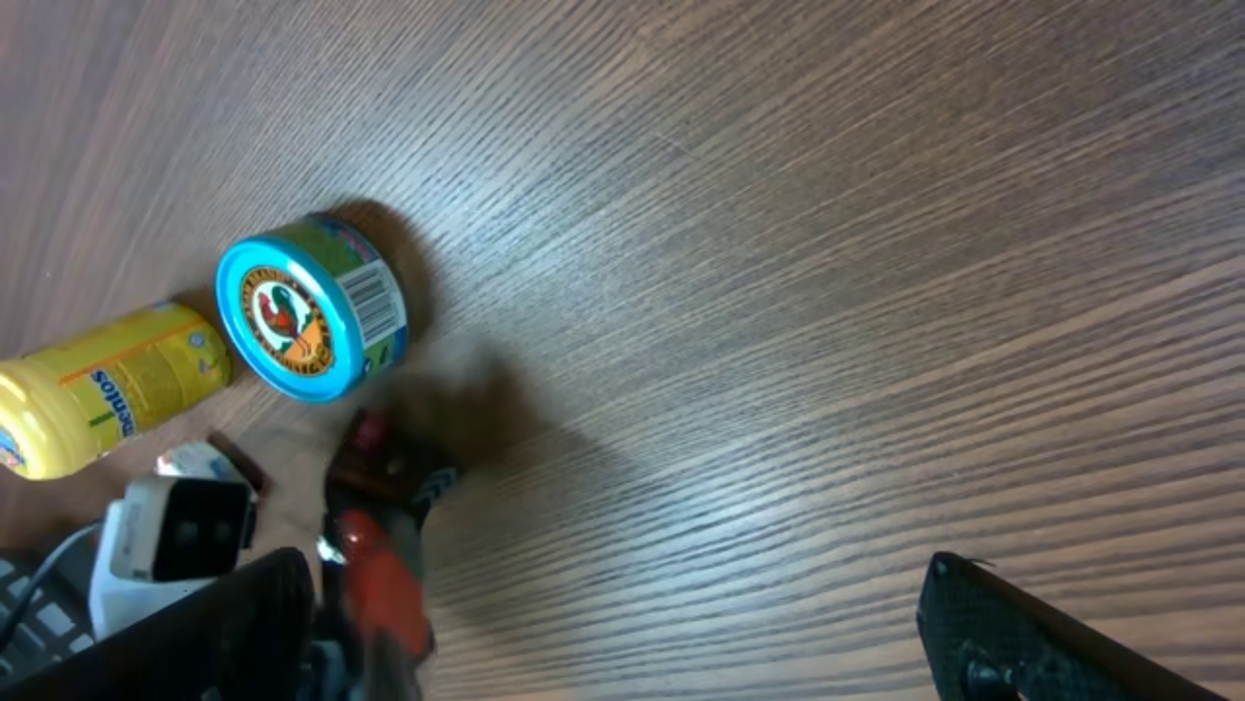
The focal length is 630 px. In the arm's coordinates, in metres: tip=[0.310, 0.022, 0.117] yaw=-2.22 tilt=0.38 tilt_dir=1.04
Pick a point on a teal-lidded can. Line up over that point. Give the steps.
Teal-lidded can: at (308, 308)
Where the gripper would land: (768, 288)
Offset right in the picture ≈ -0.169 m
Offset up in the picture ≈ -0.024 m
Picture right, in the arm's axes = (cos(yaw), sin(yaw)) = (cos(-2.22), sin(-2.22)) = (-0.605, -0.797)
Picture up, in the arm's axes = (-sin(yaw), cos(yaw)) = (0.797, -0.605)
Move = offset right × picture right + offset up × picture up = -0.169 × (-0.605, -0.797) + (-0.024) × (0.797, -0.605) = (0.083, 0.149) m
Goal = tip + move = (0.310, 0.022) + (0.083, 0.149) = (0.393, 0.171) m
Length of the move = √(0.083² + 0.149²) = 0.171 m
Lined up to begin with (within 0.02 m)? 0.171 ≥ 0.02, so no
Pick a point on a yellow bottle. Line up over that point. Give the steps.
Yellow bottle: at (107, 386)
Where the gripper would land: (768, 288)
Offset right in the picture ≈ -0.276 m
Offset up in the picture ≈ -0.070 m
Picture right, in the arm's axes = (cos(yaw), sin(yaw)) = (cos(-2.22), sin(-2.22)) = (-0.605, -0.797)
Picture up, in the arm's axes = (-sin(yaw), cos(yaw)) = (0.797, -0.605)
Move = offset right × picture right + offset up × picture up = -0.276 × (-0.605, -0.797) + (-0.070) × (0.797, -0.605) = (0.111, 0.262) m
Goal = tip + move = (0.310, 0.022) + (0.111, 0.262) = (0.421, 0.284) m
Length of the move = √(0.111² + 0.262²) = 0.285 m
Lined up to begin with (within 0.02 m)? 0.285 ≥ 0.02, so no
